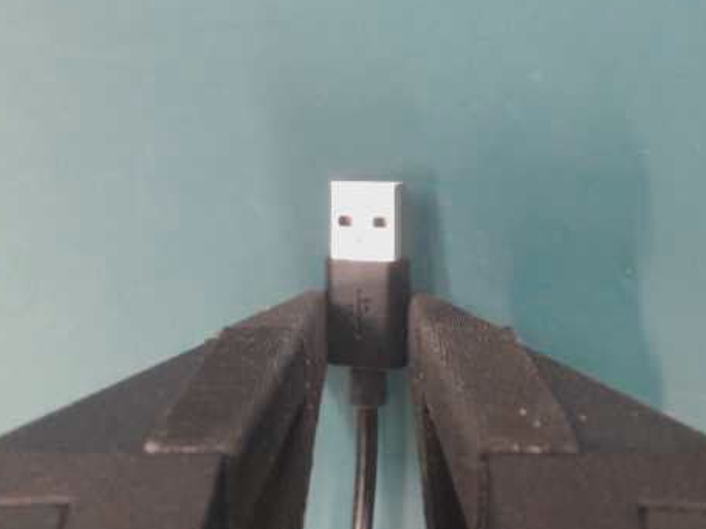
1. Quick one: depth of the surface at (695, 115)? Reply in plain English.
5.6 in.
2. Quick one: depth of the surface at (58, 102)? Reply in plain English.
5.9 in.
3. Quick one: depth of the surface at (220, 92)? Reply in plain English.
5.7 in.
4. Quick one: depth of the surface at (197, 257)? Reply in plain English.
6.0 in.
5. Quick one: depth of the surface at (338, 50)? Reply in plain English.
5.6 in.
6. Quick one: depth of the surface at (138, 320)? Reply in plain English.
6.1 in.
